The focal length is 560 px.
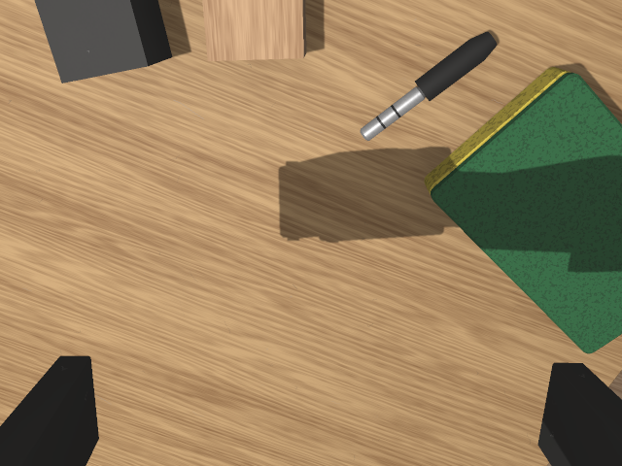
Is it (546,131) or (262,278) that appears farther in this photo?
(262,278)

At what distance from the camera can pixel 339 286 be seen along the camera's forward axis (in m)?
0.28

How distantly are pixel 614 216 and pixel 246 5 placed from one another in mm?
167

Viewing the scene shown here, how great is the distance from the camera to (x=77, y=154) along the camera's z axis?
255 millimetres

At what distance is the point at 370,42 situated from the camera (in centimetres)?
23.3

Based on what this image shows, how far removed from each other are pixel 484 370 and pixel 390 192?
10.9cm

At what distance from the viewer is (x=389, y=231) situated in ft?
0.87

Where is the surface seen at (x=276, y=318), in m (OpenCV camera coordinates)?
(-0.018, 0.044, 0.285)

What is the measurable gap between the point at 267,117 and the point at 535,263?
13.0 centimetres

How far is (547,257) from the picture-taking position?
240 millimetres

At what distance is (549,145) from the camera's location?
222 millimetres

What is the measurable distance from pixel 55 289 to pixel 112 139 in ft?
0.29

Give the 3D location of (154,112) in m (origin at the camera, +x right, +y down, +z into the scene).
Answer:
(-0.070, -0.054, 0.247)

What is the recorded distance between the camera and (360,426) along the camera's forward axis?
0.31 m

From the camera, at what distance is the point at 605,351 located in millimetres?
285
